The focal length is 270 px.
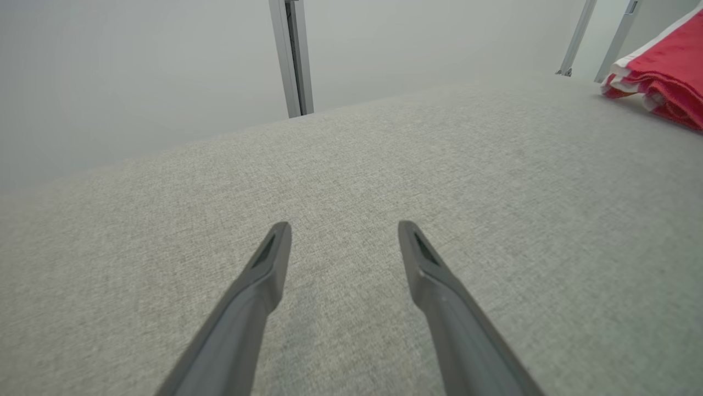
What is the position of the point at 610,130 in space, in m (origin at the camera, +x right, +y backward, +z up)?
(0.254, -0.253, 0.078)

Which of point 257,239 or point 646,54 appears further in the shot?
point 646,54

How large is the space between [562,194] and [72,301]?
284mm

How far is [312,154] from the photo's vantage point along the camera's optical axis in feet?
0.737

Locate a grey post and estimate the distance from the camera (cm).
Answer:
(290, 54), 53.8 cm

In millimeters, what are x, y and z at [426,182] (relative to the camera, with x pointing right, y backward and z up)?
(51, -184, 19)

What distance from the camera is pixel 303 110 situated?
0.626 metres

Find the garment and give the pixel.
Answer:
[667, 77]

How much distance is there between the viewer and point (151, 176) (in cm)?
21.8

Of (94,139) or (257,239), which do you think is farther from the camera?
(94,139)

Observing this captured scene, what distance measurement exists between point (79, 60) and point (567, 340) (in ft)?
2.095

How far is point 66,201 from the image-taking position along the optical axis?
194 millimetres

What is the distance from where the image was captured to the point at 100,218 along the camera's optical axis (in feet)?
0.564

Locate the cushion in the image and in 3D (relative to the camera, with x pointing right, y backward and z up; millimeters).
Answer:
(439, 165), at (66, -201, 33)

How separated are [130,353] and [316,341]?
75mm

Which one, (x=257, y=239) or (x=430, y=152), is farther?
(x=430, y=152)

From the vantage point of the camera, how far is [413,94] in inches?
14.46

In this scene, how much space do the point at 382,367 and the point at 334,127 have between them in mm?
228

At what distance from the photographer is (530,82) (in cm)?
40.7

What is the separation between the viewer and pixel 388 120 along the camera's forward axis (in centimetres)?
28.2
